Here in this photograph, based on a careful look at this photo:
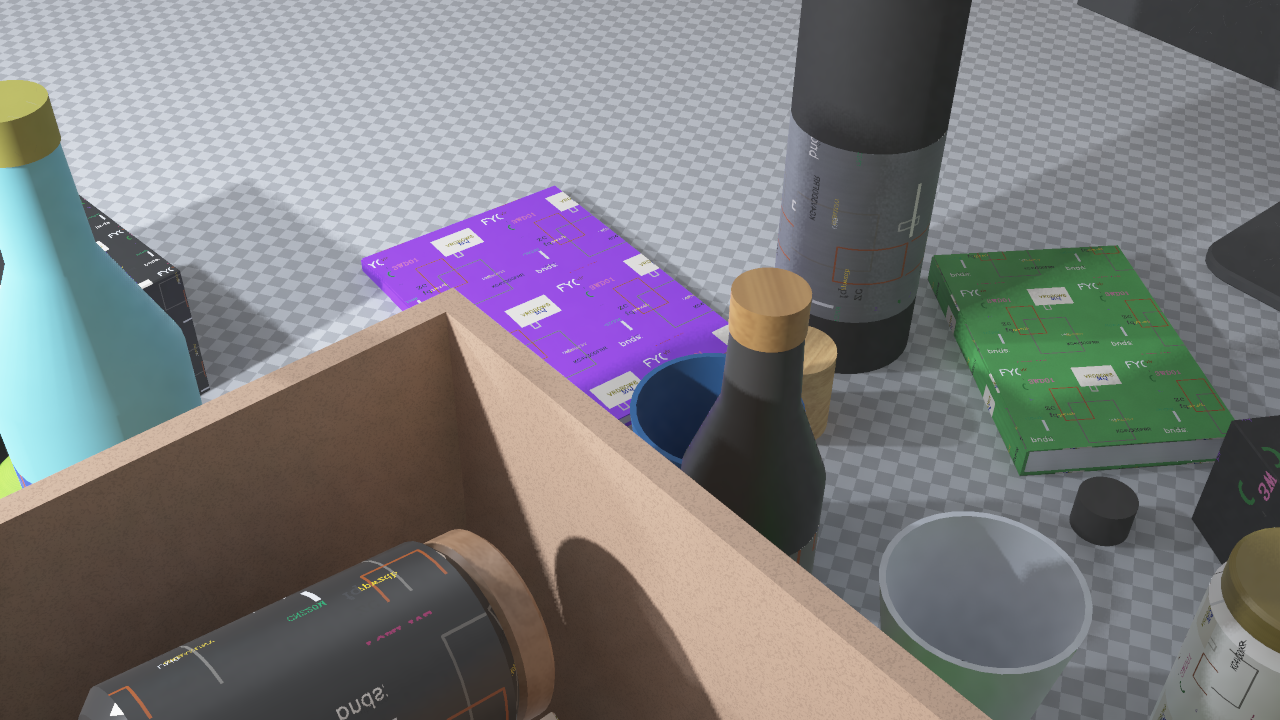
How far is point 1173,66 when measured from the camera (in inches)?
44.39

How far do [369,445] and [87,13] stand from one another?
2.743 feet

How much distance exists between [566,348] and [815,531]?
0.293m

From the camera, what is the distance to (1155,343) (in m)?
0.809

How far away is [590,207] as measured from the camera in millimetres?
948

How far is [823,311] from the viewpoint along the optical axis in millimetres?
787

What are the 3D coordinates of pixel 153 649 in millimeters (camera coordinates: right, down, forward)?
(-177, 105, 484)

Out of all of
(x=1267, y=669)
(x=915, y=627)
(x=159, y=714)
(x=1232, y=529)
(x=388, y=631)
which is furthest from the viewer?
(x=1232, y=529)

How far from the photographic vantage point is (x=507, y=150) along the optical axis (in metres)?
1.005

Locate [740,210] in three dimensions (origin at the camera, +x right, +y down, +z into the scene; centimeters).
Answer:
(7.2, -10.6, 94.8)

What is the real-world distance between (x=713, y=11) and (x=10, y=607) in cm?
89.9

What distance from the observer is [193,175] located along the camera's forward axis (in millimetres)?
971

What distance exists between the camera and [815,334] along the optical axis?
75.7cm

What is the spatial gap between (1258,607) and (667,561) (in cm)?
23.7

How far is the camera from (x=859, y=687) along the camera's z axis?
388 millimetres

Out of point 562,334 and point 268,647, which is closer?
point 268,647

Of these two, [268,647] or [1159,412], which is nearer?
[268,647]
